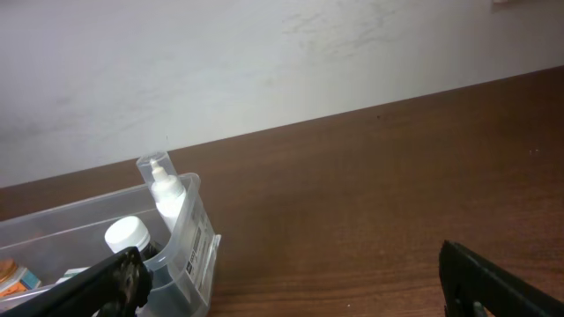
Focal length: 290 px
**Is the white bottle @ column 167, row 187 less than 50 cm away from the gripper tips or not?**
yes

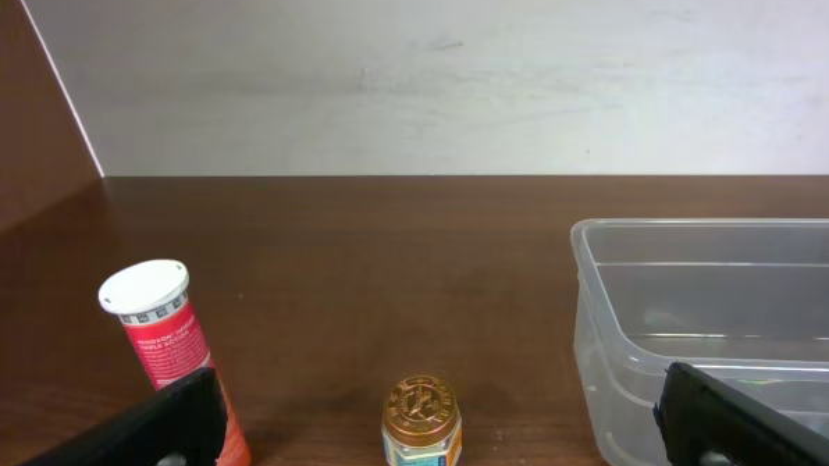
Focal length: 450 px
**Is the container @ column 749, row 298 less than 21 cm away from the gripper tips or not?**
no

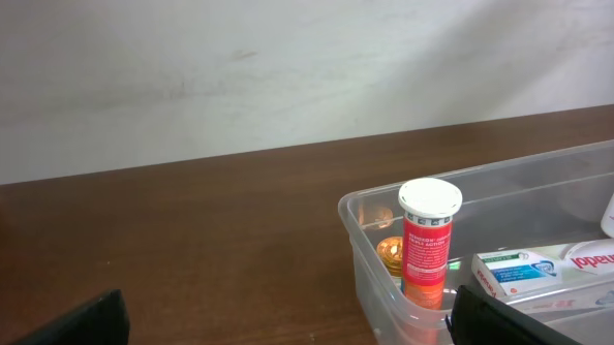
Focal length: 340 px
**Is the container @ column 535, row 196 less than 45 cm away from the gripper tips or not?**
yes

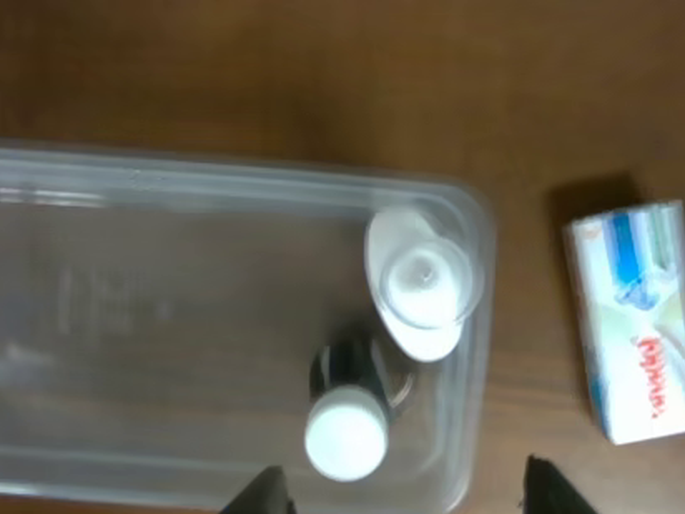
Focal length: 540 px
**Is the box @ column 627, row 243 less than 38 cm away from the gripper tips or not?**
yes

